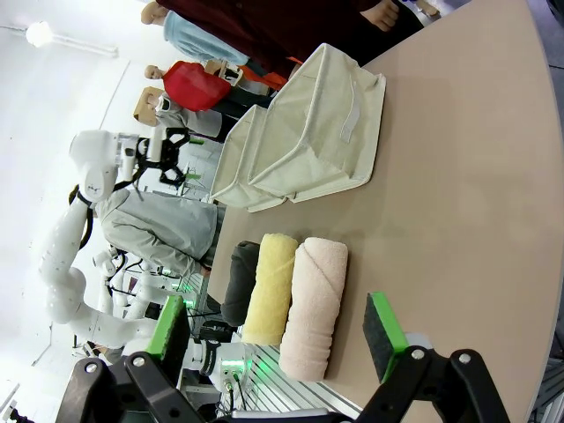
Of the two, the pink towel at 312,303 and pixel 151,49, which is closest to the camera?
pink towel at 312,303

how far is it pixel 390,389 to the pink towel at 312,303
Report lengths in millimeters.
378

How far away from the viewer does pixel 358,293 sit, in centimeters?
44.8

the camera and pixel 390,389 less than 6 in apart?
yep

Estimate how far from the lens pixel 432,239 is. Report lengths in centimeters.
35.4

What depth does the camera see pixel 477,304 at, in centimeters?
27.4

